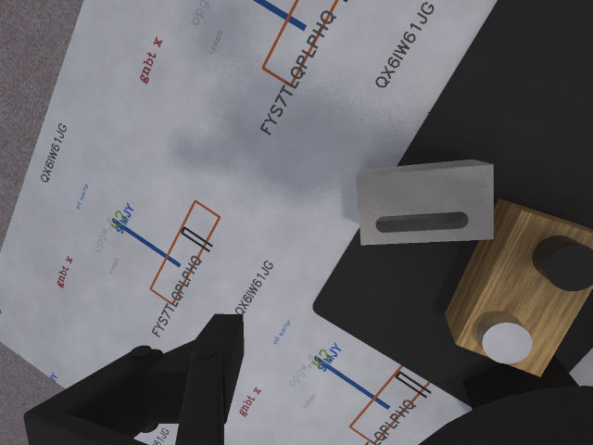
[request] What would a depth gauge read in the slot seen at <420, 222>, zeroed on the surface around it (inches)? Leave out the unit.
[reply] 0.9
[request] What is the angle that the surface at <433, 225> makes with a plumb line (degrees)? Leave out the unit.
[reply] 3
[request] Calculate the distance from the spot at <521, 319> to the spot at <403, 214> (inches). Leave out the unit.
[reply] 4.5
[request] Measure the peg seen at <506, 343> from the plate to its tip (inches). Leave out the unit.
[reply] 0.6
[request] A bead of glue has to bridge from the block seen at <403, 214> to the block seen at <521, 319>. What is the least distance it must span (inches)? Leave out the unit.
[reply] 0.4
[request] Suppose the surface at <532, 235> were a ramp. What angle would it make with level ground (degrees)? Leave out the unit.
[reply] 0
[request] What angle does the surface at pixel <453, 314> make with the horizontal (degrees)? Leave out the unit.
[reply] 90
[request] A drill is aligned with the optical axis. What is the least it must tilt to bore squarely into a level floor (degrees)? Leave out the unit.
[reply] 18
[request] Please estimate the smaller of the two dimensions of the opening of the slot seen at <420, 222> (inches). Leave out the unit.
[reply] 0.5
